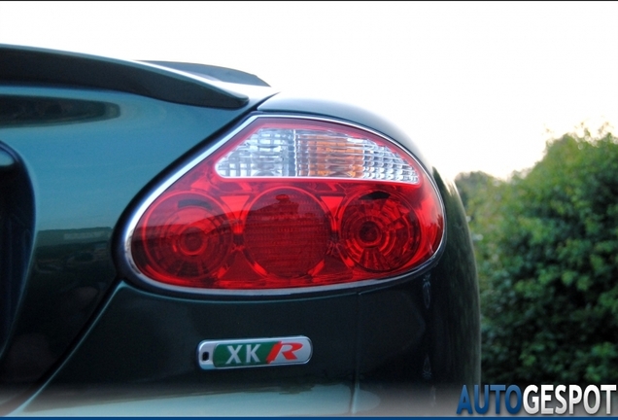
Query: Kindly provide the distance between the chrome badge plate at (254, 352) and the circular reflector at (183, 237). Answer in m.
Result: 0.141 metres.
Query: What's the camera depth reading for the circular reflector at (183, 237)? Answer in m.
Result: 1.015 metres.
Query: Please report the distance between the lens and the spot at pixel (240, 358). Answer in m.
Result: 0.998 metres.
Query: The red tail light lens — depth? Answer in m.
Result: 1.033 metres.
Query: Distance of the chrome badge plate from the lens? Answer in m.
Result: 1.001 metres.
